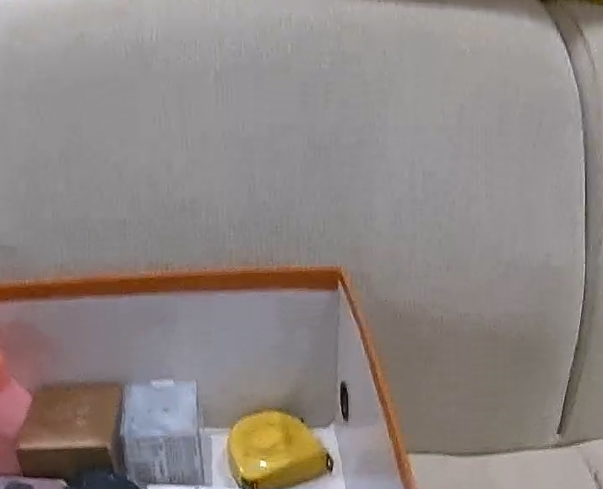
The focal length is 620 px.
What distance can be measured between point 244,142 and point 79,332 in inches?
5.50

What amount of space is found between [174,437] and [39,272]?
12.6cm

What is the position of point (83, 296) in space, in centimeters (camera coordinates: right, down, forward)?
(-11.9, 2.6, 33.6)

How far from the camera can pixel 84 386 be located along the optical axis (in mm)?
355

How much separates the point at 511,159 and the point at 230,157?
14.7 centimetres

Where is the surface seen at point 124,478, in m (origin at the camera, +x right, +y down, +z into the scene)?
(-0.094, 0.124, 0.315)

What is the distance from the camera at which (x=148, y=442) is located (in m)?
0.325

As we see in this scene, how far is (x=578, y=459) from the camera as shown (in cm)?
34.3

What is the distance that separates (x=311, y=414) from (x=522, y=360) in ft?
0.416

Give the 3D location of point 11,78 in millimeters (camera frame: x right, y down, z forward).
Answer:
(-161, -104, 338)

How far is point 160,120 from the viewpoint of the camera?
0.336m

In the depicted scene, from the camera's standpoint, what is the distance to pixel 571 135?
12.72 inches

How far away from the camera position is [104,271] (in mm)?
347

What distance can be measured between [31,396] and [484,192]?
0.281 m

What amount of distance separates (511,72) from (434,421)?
20.1 centimetres

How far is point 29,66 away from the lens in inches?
13.26

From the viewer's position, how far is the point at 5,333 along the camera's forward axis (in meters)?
0.341

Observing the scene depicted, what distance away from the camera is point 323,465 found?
1.087ft
